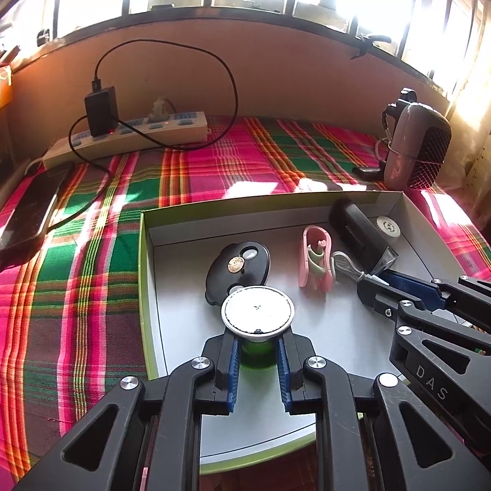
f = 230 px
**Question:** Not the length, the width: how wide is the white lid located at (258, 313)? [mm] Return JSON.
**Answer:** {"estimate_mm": 33}

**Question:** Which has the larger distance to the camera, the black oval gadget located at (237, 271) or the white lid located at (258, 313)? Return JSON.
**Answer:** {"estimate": "black oval gadget"}

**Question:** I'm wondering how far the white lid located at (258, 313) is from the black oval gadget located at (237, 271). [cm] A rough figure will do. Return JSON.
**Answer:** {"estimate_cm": 4}

